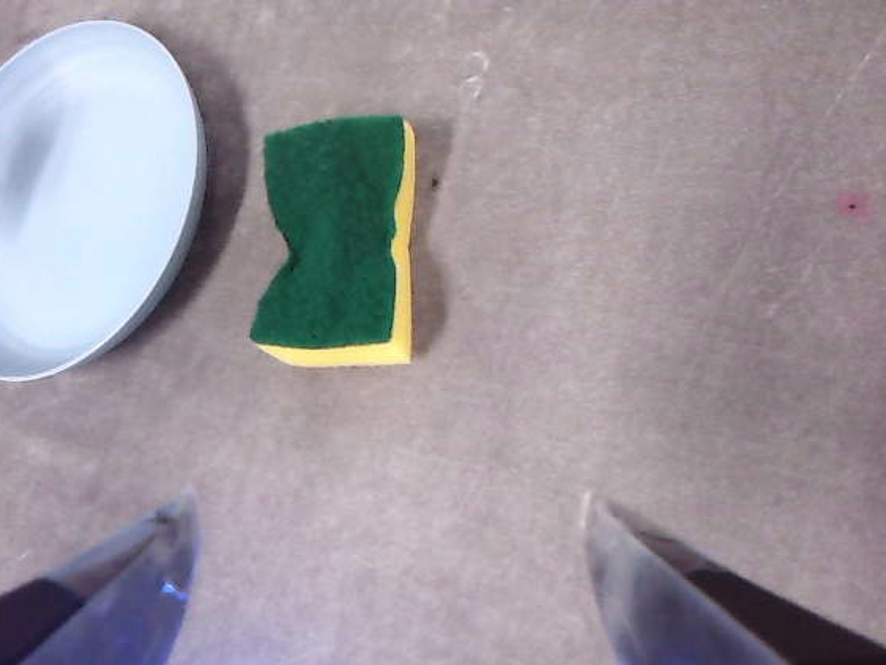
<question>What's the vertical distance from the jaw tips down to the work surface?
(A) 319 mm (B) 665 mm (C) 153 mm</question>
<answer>(C) 153 mm</answer>
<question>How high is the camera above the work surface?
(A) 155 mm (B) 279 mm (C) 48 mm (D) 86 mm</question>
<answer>(B) 279 mm</answer>
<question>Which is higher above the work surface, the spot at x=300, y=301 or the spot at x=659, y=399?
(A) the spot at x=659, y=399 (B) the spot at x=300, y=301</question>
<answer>(B) the spot at x=300, y=301</answer>
